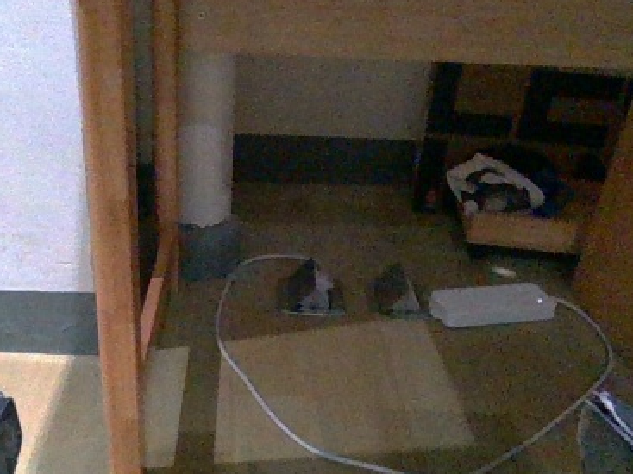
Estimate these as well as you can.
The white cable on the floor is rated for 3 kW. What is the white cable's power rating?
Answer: The white cable is rated for 3 kW.
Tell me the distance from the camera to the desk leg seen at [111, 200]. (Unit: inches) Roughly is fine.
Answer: 23
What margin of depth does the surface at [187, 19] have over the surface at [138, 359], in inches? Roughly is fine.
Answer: 15
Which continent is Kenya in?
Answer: Kenya is in Africa.
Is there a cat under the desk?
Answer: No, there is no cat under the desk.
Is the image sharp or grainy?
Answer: The image is grainy and rather dim.
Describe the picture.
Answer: It shows the floor beneath a wooden desk, with a pale power strip or box on a looping cable, two small dark and shiny objects, a white pipe, and a shelf with a bundle of cloth-like material at the back.
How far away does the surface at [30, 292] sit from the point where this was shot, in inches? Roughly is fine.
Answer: 39
